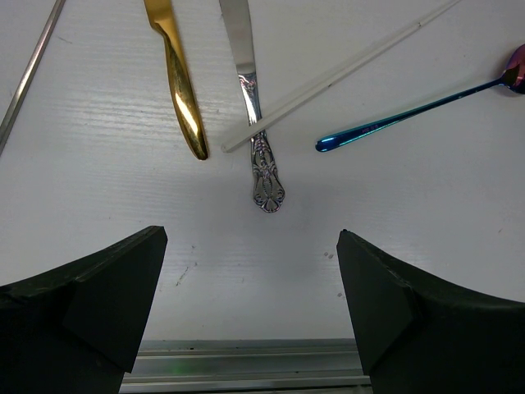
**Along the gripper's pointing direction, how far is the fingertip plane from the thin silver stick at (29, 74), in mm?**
136 millimeters

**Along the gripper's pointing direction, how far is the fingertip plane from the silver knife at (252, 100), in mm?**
138 millimeters

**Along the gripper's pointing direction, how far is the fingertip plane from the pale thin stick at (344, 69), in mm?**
161 millimeters

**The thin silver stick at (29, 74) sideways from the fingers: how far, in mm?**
166 millimeters to the left

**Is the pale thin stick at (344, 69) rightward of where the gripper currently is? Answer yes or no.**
yes

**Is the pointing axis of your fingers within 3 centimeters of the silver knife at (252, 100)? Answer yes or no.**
yes

